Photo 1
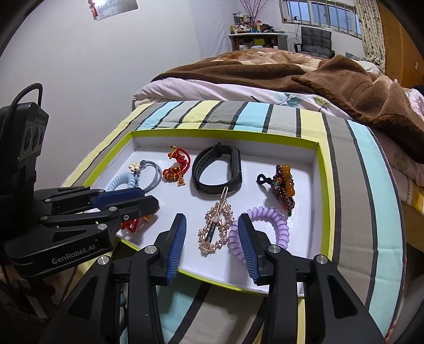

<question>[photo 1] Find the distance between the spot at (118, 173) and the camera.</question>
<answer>23 centimetres.</answer>
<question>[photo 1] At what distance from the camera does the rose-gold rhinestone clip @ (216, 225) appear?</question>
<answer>14 centimetres.</answer>
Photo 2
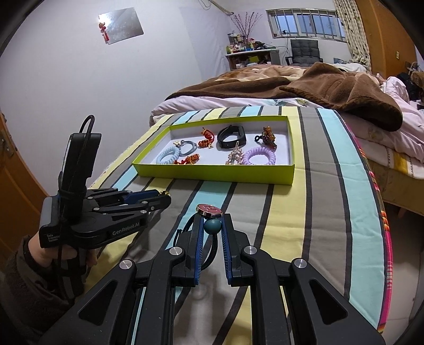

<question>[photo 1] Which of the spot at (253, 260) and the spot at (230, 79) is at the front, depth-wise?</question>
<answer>The spot at (253, 260).</answer>
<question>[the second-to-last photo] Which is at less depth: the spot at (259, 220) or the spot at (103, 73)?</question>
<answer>The spot at (259, 220).</answer>
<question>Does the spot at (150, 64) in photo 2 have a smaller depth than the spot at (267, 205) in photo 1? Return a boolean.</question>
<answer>False</answer>
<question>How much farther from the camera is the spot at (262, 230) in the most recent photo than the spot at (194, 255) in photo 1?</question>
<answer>3 centimetres.</answer>
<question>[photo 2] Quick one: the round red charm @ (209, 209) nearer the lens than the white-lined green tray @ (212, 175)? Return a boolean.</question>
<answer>True</answer>
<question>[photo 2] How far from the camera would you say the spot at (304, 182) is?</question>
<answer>19 centimetres.</answer>
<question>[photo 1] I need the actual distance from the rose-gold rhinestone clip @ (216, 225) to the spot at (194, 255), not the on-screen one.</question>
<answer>3 centimetres.</answer>
